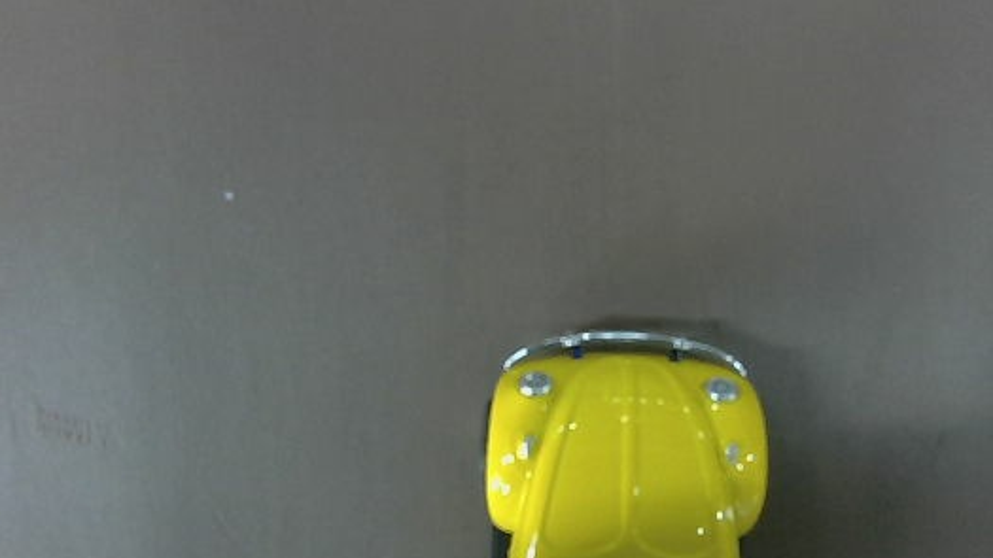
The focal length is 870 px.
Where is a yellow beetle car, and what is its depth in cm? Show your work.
Position in the image: (627, 441)
Edges: (507, 557), (738, 557)
Span in the image = 738 - 507 = 231 px
Real span: about 3.6 cm
Distance from the camera = focal length * real span / span in the image = 870 * 3.6 / 231 = 13.6 cm
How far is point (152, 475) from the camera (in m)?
0.17
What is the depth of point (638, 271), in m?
0.17
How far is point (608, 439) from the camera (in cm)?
13.9
